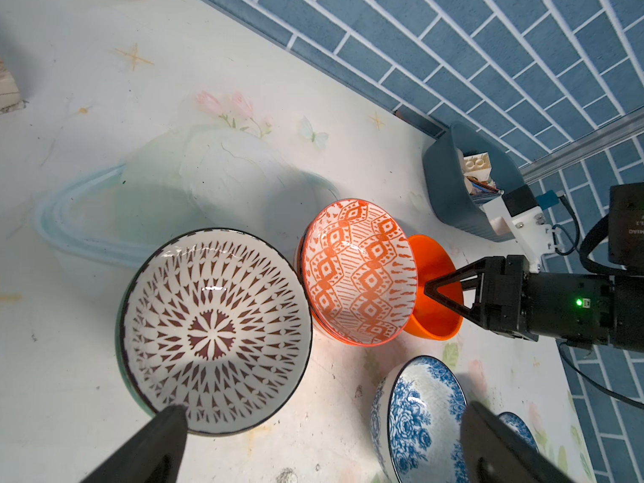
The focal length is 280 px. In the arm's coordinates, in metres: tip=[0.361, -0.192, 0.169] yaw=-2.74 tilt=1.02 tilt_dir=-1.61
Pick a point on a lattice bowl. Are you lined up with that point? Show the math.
Lattice bowl: pixel (215, 330)
Going straight down, the gripper lands at: (218, 393)
Offset right in the picture ≈ -0.003 m
Offset up in the picture ≈ 0.038 m
Picture right, in the arm's axes = (cos(yaw), sin(yaw)) = (cos(-2.74), sin(-2.74)) = (-0.920, -0.391)
Picture up, in the arm's axes = (-sin(yaw), cos(yaw)) = (0.391, -0.920)
Move = offset right * picture right + offset up * picture up = -0.003 * (-0.920, -0.391) + 0.038 * (0.391, -0.920) = (0.018, -0.034) m
New position = tip + move = (0.361, -0.192) + (0.018, -0.034) = (0.379, -0.226) m
Length of the move = sqrt(0.018^2 + (-0.034)^2) = 0.038 m
Lined up (within 0.02 m)? 0.038 >= 0.02, so no
